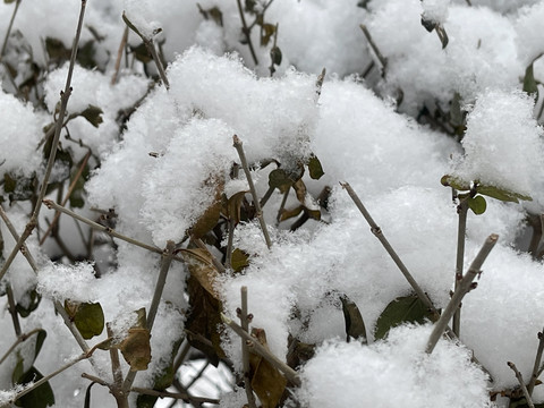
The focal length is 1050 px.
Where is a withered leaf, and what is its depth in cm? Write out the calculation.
Location: (137, 343)
Opposite edges: (134, 370), (142, 307)
Apparent span = √((142 - 134)² + (370 - 307)²) = 64 px
Actual span ≈ 3.8 cm
Distance from the camera = focal length × actual span / apparent span = 1050 × 3.8 / 64 = 62.3 cm
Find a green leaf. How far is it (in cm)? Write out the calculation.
Location: (401, 314)
Opposite edges: (374, 328), (424, 304)
Apparent span = √((424 - 374)² + (328 - 304)²) = 55 px
Actual span ≈ 3.4 cm
Distance from the camera = focal length × actual span / apparent span = 1050 × 3.4 / 55 = 64.9 cm
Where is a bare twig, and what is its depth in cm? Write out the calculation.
Location: (460, 258)
Opposite edges: (457, 336), (462, 200)
Apparent span = √((462 - 457)² + (336 - 200)²) = 136 px
Actual span ≈ 7.9 cm
Distance from the camera = focal length × actual span / apparent span = 1050 × 7.9 / 136 = 61.0 cm
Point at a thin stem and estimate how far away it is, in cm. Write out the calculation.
Location: (154, 303)
Opposite edges: (126, 391), (172, 241)
Apparent span = √((172 - 126)² + (391 - 241)²) = 157 px
Actual span ≈ 9.4 cm
Distance from the camera = focal length × actual span / apparent span = 1050 × 9.4 / 157 = 62.9 cm
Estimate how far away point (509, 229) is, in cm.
77.4
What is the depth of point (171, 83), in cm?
74.5
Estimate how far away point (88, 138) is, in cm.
90.2
